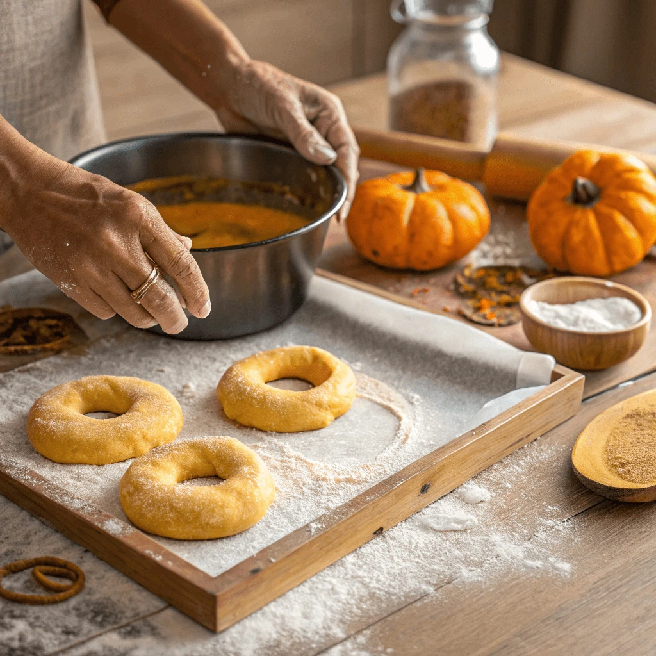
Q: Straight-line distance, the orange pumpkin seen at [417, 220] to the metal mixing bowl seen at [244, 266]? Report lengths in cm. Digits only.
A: 19
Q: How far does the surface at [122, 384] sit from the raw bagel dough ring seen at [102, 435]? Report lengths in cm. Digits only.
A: 6
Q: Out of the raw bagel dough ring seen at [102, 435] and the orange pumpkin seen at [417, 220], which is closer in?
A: raw bagel dough ring
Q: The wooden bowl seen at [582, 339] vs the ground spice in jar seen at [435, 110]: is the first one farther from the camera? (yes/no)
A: No
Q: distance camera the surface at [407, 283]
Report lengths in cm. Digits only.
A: 108
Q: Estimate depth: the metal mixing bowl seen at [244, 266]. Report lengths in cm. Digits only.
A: 94
